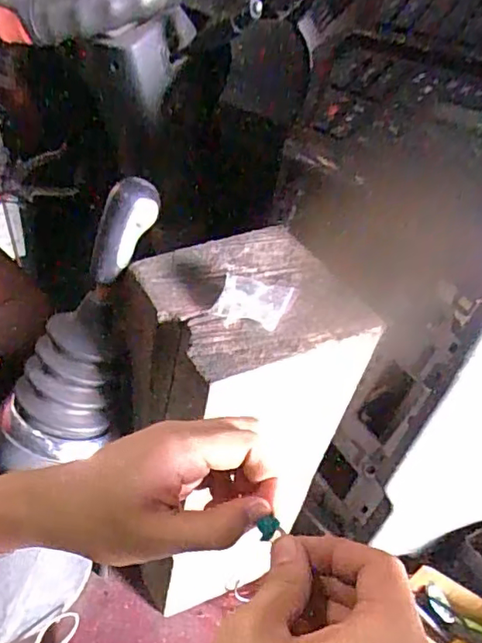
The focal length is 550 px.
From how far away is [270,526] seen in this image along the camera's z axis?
11.08 inches

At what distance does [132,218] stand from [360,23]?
18.11 inches

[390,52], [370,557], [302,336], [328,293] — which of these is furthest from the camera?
[390,52]

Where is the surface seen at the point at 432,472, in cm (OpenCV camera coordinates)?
(25.1, 21.3, 77.8)

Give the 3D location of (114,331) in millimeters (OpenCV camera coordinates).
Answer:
(-145, 15, 613)

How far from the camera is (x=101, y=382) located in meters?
0.618

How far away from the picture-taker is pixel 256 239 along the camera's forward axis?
2.209ft

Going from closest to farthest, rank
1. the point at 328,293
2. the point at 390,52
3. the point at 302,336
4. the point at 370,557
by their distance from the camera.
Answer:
1. the point at 370,557
2. the point at 302,336
3. the point at 328,293
4. the point at 390,52

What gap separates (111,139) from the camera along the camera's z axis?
1.181m

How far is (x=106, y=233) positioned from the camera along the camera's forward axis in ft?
2.005

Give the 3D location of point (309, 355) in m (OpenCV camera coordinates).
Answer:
(0.059, 0.039, 0.546)

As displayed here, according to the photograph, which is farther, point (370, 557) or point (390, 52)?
point (390, 52)

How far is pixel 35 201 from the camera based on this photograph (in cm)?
125.4

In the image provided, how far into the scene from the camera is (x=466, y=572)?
86.0cm

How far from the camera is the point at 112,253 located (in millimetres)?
613

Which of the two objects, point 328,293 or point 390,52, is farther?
point 390,52

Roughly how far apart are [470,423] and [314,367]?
274mm

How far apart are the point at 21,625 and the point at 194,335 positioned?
19.77 inches

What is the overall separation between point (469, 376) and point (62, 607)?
622mm

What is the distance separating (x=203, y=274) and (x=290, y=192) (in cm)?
29.2

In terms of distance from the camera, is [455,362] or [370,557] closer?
[370,557]

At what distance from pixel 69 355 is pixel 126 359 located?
0.220 feet

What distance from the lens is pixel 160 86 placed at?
102.7 cm
